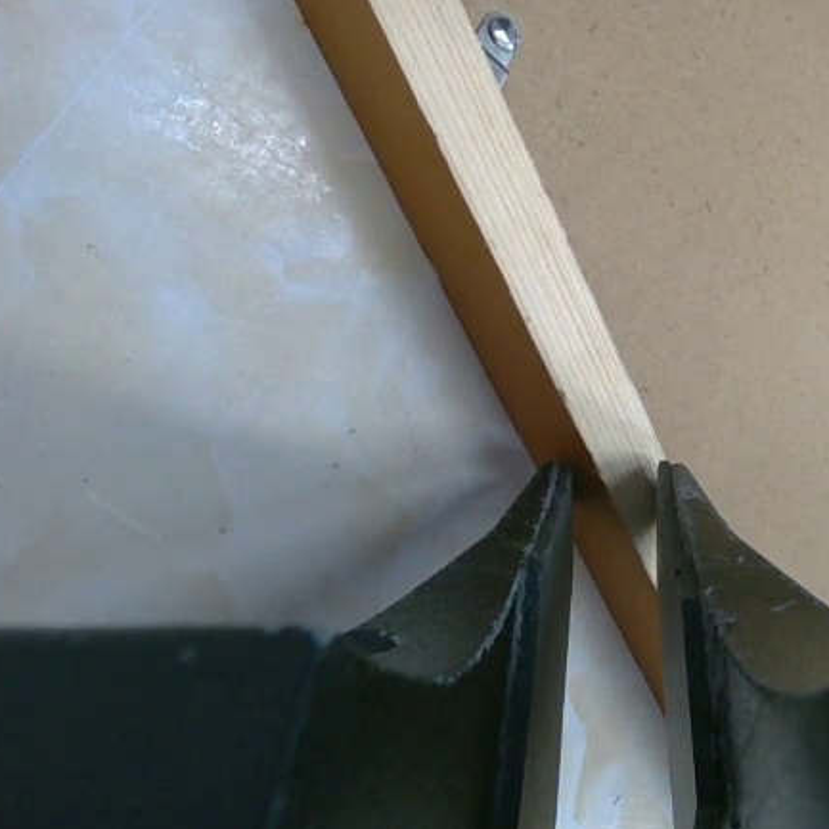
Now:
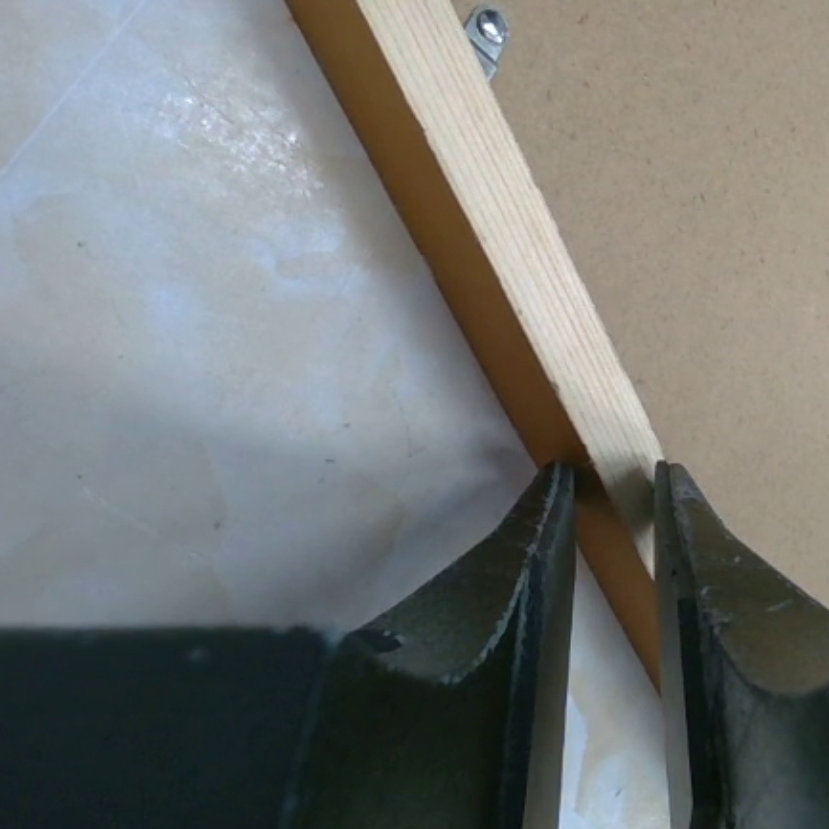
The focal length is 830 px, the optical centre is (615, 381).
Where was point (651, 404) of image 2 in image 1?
[655, 412]
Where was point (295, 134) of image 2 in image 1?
[305, 138]
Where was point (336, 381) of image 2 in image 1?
[342, 386]
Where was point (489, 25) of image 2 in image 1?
[500, 33]
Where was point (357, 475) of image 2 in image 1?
[361, 481]
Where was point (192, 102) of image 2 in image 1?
[203, 104]
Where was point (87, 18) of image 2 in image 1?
[99, 18]
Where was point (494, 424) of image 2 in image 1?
[497, 427]
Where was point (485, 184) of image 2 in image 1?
[495, 191]
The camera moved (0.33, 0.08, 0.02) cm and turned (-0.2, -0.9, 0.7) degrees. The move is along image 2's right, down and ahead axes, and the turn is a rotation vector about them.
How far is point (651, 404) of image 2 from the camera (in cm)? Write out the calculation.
Match in image 1: (655, 412)
Lens distortion: small
Without the rotation = (655, 412) rotated by (0.2, 0.9, -0.7) degrees = (668, 409)
Disparity in x = 668 - 651 = 17 px
Pixels from centre = 668 - 615 = 53 px
Depth = (focal length × move right - pixels from centre × move ahead) / disparity = (830 × 0.33 - 53 × 0.02) / 17 = (273.9 - 1.06) / 17 = 272.84 / 17 = 16.0 cm
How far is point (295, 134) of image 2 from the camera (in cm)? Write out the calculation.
Match in image 1: (305, 138)
Lens distortion: small
Without the rotation = (305, 138) rotated by (0.2, 0.9, -0.7) degrees = (317, 140)
Disparity in x = 317 - 295 = 22 px
Pixels from centre = 317 - 615 = -298 px
Depth = (focal length × move right - pixels from centre × move ahead) / disparity = (830 × 0.33 - (-298) × 0.02) / 22 = (273.9 - (-5.96)) / 22 = 279.86 / 22 = 12.7 cm
